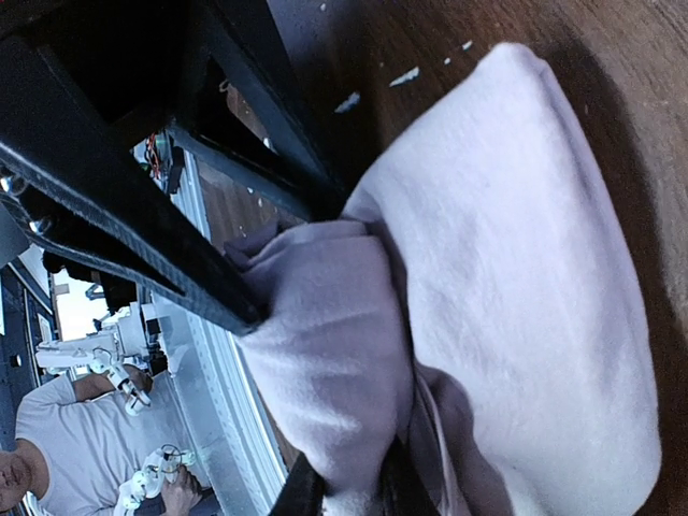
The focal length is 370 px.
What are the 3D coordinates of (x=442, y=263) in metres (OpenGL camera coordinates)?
(0.020, -0.002, -0.076)

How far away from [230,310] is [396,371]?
0.135 feet

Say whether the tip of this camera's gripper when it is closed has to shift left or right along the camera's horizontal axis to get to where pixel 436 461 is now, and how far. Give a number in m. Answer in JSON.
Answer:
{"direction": "right", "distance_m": 0.020}

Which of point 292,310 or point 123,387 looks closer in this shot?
point 292,310

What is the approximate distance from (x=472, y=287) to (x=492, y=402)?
0.085 feet

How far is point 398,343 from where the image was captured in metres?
0.085

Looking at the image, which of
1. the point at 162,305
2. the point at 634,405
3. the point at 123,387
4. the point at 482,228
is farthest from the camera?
the point at 123,387

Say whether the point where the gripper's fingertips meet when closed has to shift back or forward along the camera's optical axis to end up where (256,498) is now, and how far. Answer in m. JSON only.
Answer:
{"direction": "forward", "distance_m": 0.173}

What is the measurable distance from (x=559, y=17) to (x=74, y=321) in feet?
11.522

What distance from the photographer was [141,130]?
101 mm

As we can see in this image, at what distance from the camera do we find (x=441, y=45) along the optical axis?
68mm

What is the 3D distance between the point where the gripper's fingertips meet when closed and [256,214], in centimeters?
10.7

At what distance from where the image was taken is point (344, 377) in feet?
0.258

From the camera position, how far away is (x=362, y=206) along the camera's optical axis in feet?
0.295

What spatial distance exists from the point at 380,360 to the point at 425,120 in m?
0.054

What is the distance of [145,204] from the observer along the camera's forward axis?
63 mm

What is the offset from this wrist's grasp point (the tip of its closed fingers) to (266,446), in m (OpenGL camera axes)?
(-0.056, -0.071, -0.122)

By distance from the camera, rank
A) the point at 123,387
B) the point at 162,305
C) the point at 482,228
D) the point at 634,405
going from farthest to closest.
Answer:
the point at 123,387 > the point at 162,305 > the point at 482,228 > the point at 634,405

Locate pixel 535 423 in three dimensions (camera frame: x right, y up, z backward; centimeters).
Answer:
(3.8, -3.4, -6.2)

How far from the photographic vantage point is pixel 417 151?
0.247 ft

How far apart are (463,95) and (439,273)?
0.037 m

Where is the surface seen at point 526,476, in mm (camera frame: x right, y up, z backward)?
(40, -49, -65)

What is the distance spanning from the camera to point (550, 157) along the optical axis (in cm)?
5.3

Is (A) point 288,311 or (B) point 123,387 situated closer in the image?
(A) point 288,311

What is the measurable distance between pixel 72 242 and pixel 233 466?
0.321m

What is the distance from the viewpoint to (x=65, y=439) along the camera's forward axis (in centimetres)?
73.2

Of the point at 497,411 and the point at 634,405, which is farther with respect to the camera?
the point at 497,411
